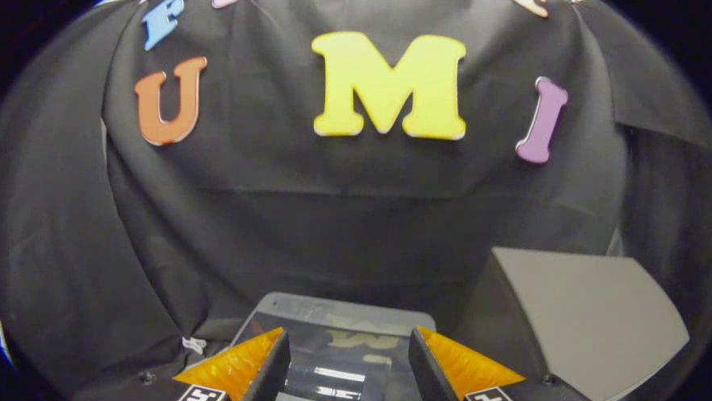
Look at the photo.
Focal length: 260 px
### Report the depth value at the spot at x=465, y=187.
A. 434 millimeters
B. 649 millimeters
B.

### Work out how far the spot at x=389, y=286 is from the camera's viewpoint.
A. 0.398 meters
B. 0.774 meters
B.

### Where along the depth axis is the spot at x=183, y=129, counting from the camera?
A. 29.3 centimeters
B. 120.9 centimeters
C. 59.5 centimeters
C.

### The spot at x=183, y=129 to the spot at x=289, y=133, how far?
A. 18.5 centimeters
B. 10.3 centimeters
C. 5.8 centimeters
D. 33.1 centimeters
D.

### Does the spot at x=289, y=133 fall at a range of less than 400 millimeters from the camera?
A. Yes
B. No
B.

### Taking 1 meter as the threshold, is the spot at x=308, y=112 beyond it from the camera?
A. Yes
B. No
B.

